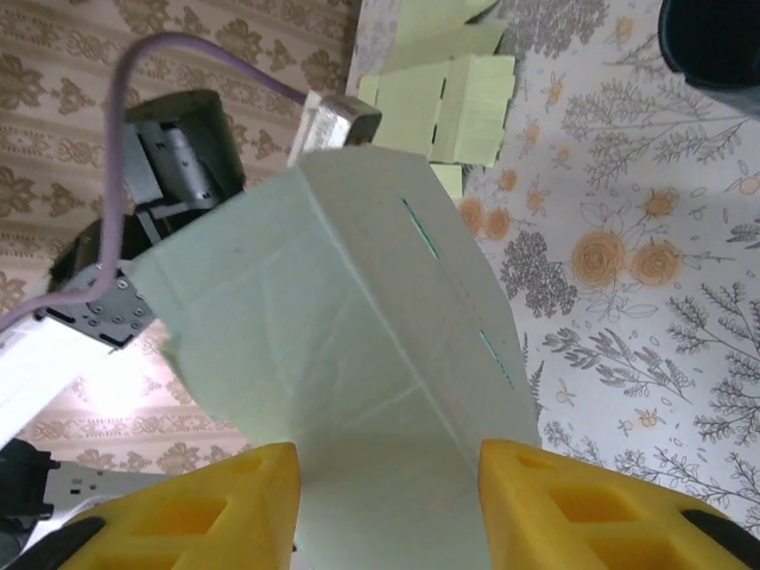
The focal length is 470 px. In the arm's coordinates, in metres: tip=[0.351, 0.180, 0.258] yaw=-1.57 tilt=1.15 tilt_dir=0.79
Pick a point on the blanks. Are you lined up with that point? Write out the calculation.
Blanks: at (451, 89)
Spot straight below the gripper: (413, 459)
Error right in the image ≈ -0.206 m (measured parallel to the ground, though from here the point appears right of the landing spot)
Error up in the image ≈ 0.310 m
Image right, in the arm's axes = (cos(yaw), sin(yaw)) = (cos(-1.57), sin(-1.57)) = (0.001, -1.000)
Image up, in the arm's axes = (-sin(yaw), cos(yaw)) = (1.000, 0.001)
Move = error right * image right + error up * image up = -0.206 * (0.001, -1.000) + 0.310 * (1.000, 0.001) = (0.310, 0.206) m
Goal = tip + move = (0.351, 0.180) + (0.310, 0.206) = (0.661, 0.386) m
Length of the move = sqrt(0.310^2 + 0.206^2) = 0.372 m
Lined up (within 0.02 m)? 0.372 >= 0.02, so no
